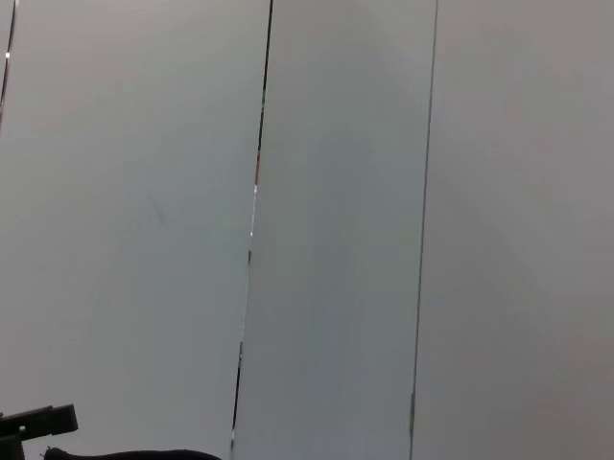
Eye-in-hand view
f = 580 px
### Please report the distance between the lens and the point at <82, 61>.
Approximately 864 mm.

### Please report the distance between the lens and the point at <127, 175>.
Approximately 893 mm.

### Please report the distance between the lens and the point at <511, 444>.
Approximately 561 mm.

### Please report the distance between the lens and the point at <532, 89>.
Approximately 583 mm.

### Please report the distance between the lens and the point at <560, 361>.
Approximately 529 mm.

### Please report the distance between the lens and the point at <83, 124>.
Approximately 862 mm.

